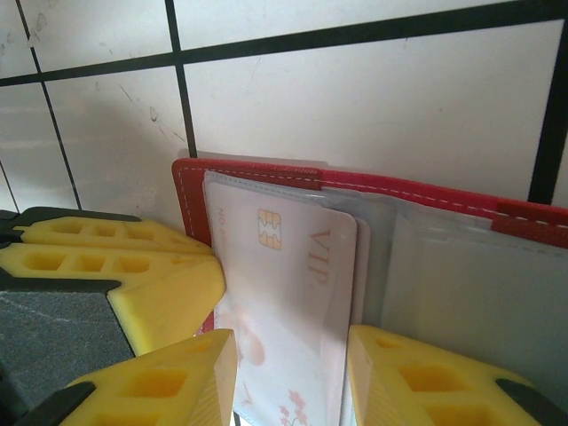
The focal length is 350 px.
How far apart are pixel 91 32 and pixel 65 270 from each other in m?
0.092

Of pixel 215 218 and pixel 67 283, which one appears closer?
pixel 67 283

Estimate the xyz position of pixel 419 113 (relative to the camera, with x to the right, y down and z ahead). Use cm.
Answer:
(2.9, -2.2, 7.6)

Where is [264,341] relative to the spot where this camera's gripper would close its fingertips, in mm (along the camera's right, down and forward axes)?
(-8, 8, 26)

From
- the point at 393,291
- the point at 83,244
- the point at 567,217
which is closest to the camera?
the point at 567,217

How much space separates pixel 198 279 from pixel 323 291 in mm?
43

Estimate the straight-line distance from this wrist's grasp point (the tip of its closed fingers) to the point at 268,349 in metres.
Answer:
0.029

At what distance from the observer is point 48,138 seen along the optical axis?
0.183 m

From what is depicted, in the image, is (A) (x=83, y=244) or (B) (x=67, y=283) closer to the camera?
(B) (x=67, y=283)

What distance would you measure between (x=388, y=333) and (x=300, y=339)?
32mm

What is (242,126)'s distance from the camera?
105 mm

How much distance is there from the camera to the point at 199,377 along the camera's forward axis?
2.59 inches

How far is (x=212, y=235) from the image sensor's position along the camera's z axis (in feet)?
0.405

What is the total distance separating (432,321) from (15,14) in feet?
0.690

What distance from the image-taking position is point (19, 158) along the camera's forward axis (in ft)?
0.711

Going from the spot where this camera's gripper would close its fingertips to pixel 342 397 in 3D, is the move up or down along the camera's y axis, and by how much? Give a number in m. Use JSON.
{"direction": "down", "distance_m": 0.019}

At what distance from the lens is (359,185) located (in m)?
0.085

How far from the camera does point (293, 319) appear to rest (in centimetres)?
10.6

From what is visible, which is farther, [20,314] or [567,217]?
[20,314]

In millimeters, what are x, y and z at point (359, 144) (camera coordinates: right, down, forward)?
(19, -18, 86)

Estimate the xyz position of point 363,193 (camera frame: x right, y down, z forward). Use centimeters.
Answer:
(1.9, -0.5, 8.4)

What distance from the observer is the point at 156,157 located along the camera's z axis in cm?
13.5

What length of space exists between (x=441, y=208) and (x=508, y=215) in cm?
1.2

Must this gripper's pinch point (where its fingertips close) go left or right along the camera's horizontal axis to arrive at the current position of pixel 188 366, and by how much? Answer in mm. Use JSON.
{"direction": "left", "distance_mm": 21}

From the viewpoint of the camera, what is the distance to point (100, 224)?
12.8cm

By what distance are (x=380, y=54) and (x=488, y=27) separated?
0.021 meters

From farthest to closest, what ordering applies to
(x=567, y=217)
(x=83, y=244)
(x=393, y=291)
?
(x=83, y=244) > (x=393, y=291) > (x=567, y=217)
